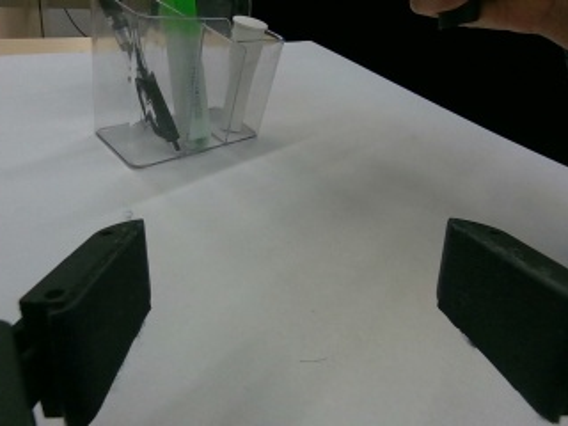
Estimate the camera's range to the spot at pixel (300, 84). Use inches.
About 19.1 in.
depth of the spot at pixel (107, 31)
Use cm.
About 22.8 cm.
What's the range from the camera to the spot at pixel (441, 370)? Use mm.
About 203 mm.
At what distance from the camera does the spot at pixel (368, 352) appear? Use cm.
About 19.9 cm.
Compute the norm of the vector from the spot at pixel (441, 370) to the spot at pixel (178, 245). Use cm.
About 15.6 cm.
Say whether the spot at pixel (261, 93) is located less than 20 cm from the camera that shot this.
Nope.
